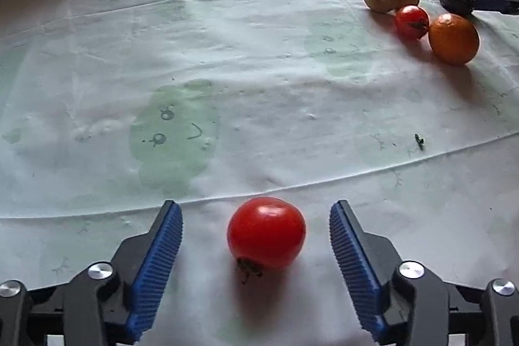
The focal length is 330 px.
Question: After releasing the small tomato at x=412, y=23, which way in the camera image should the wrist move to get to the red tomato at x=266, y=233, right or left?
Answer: left

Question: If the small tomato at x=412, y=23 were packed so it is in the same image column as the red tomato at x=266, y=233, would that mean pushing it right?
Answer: no

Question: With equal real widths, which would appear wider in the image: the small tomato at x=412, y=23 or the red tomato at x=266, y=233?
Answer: the red tomato

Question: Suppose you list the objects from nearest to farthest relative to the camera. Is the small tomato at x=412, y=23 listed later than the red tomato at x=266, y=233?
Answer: yes

